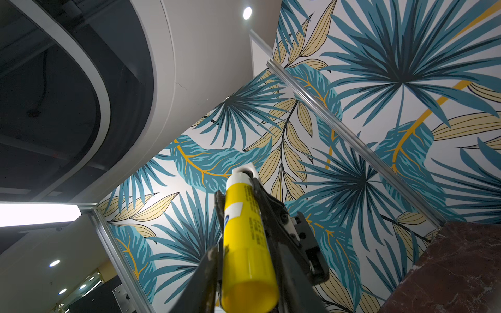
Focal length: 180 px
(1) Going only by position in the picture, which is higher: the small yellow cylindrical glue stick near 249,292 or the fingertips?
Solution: In the picture, the fingertips appear higher than the small yellow cylindrical glue stick near 249,292.
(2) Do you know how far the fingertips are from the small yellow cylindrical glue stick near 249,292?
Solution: Around 0.8 in, I'd say.
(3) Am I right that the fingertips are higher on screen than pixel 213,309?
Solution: Yes.
